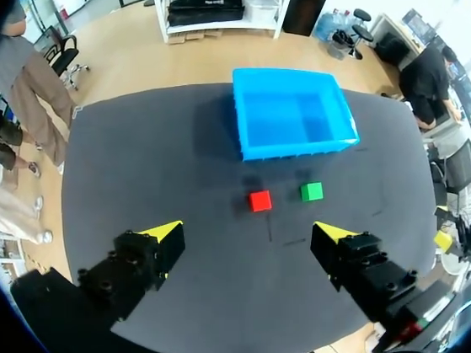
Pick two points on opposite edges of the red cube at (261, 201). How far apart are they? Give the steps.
True size ≈ 3.4 cm
Opposite edges: (249, 203), (270, 200)
Apparent size = √((270 - 249)² + (203 - 200)²) = 21 px
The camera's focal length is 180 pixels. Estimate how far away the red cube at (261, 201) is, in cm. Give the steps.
Depth = focal length · true size / apparent size = 180 · 3.4 / 21 = 29.1 cm
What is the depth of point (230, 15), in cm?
122.3
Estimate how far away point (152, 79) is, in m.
1.20
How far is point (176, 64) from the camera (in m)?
1.26
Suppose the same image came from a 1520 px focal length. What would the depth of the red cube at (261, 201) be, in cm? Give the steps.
Depth = focal length · true size / apparent size = 1520 · 3.4 / 21 = 246.1 cm
